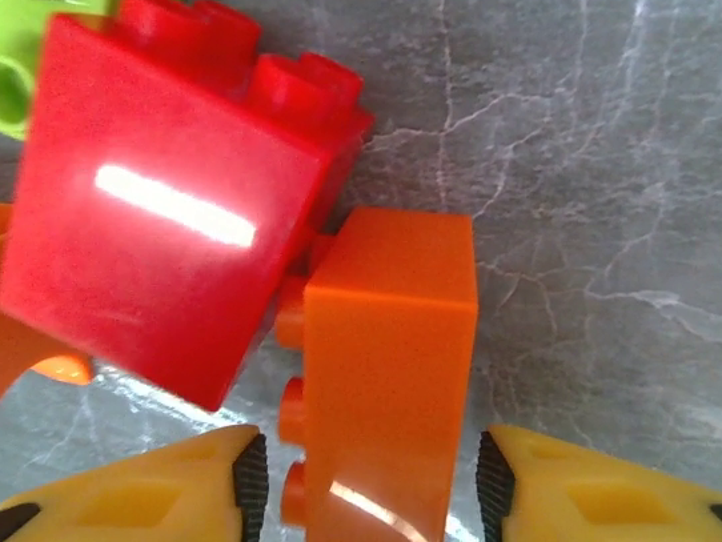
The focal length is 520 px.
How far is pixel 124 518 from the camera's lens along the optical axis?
7.2 cm

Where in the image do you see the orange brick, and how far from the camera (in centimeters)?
(385, 392), 6.1 centimeters

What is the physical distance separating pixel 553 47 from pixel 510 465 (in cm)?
6.0

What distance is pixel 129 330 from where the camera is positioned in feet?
0.211

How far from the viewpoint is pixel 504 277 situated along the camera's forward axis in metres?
0.086

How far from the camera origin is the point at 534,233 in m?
0.082

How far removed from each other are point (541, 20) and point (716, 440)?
0.078 m

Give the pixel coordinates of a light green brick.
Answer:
(32, 17)

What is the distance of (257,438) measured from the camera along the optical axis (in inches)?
3.44

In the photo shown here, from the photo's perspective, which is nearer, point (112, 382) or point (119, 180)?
point (119, 180)

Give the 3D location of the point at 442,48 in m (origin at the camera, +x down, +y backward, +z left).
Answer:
(-0.032, -0.074, -0.012)

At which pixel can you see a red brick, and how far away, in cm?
[167,204], 5.6 cm

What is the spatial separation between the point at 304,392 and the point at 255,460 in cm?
3.0

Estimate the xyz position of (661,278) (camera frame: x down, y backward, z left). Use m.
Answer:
(0.001, -0.082, -0.048)

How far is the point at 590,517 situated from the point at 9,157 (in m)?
0.112

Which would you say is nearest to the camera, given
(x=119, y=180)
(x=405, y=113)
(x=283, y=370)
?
(x=119, y=180)

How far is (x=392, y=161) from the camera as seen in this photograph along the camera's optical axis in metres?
0.082

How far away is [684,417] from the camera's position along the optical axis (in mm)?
91

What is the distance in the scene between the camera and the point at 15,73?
6.7cm
